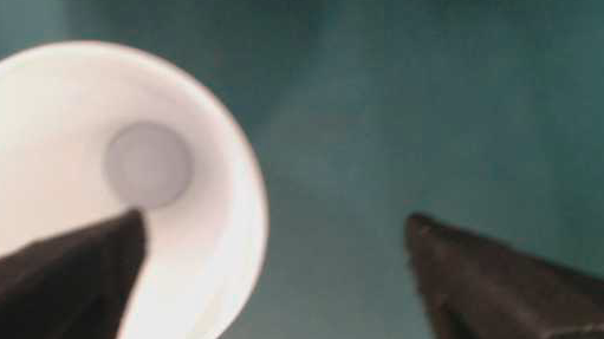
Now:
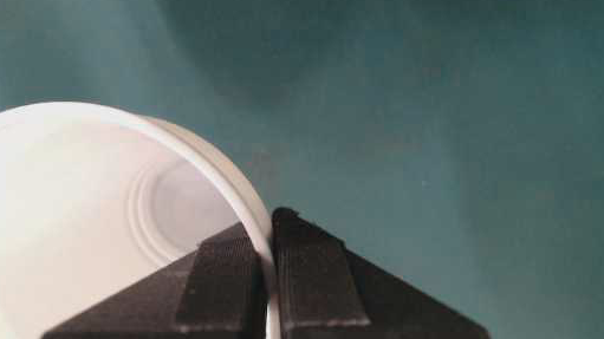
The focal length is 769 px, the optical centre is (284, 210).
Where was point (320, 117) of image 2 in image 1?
[252, 90]
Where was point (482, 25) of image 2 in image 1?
[430, 6]
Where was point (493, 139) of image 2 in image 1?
[431, 128]
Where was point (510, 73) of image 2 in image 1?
[453, 60]
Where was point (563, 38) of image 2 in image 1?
[510, 27]
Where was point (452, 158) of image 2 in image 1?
[387, 145]
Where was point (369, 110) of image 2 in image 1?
[304, 86]
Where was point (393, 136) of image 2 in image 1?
[327, 116]
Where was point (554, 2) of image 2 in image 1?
out of view
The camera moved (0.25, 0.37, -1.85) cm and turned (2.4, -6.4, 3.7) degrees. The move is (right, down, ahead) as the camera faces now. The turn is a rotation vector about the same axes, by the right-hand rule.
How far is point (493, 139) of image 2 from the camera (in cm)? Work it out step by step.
Match in image 1: (431, 128)
Lens distortion: small
Corrected for the turn = (431, 128) rotated by (-2.4, 6.4, -3.7) degrees = (517, 146)
Shift in x = 517 - 493 = 24 px
Pixels from centre = 517 - 284 = 233 px
Depth = (focal length · move right - pixels from centre · move ahead) / shift = (769 · 0.25 - 233 · (-1.85)) / 24 = (192.25 - (-431.05)) / 24 = 623.3 / 24 = 26.0 cm
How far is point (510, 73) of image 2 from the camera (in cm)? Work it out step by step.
Match in image 1: (453, 60)
Lens distortion: small
Corrected for the turn = (453, 60) rotated by (-2.4, 6.4, -3.7) degrees = (535, 75)
Shift in x = 535 - 510 = 25 px
Pixels from centre = 535 - 284 = 251 px
Depth = (focal length · move right - pixels from centre · move ahead) / shift = (769 · 0.25 - 251 · (-1.85)) / 25 = (192.25 - (-464.35)) / 25 = 656.6 / 25 = 26.3 cm
